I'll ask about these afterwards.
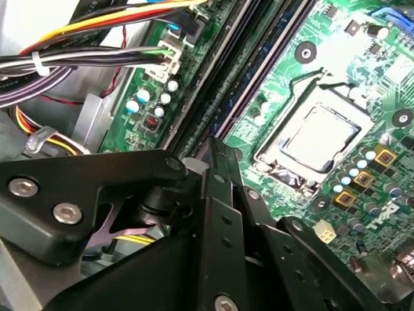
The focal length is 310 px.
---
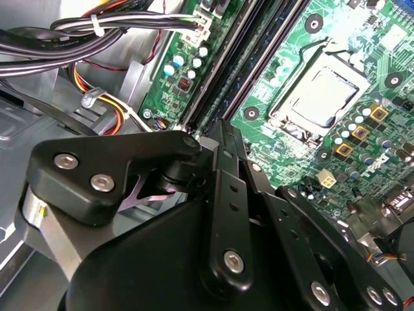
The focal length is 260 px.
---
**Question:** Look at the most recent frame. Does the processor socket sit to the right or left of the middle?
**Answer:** Right

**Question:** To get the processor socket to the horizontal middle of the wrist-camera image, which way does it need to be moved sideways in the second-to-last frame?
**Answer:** Left

